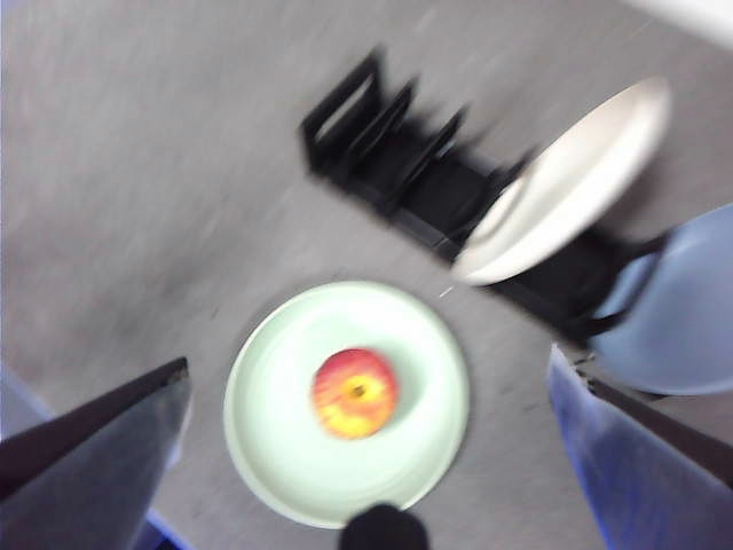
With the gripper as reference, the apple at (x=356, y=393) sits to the left.
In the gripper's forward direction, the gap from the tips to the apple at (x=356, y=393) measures 22.0 cm.
